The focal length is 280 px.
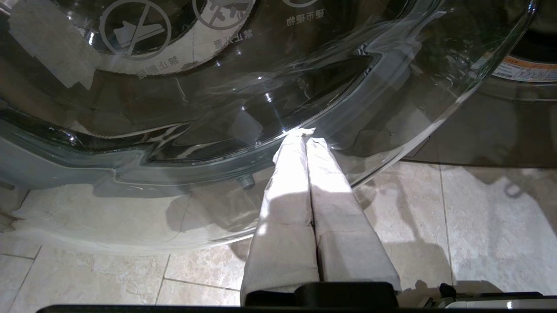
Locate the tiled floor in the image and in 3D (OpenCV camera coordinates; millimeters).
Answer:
(479, 226), at (502, 163, 700)

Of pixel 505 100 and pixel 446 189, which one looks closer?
pixel 505 100

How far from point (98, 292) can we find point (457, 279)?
838 mm

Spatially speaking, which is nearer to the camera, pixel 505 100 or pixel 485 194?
pixel 505 100

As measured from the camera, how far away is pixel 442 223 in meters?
0.71

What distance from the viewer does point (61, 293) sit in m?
0.67

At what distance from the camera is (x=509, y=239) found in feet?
2.24

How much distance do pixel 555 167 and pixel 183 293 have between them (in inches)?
39.36

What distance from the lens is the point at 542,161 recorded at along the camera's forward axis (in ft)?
2.34

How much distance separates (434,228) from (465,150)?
20.6 centimetres

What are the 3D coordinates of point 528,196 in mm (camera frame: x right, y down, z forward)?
(651, 90, 728)

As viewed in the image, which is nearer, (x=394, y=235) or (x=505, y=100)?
(x=505, y=100)

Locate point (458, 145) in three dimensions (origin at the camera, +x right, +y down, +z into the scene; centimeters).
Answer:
(43.3, -3.8, 67.6)

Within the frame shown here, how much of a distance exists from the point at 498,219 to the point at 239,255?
65.2cm

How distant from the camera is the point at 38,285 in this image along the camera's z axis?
2.231ft

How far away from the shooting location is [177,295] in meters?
0.66

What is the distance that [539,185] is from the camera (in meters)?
0.74

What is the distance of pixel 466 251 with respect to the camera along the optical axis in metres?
0.68
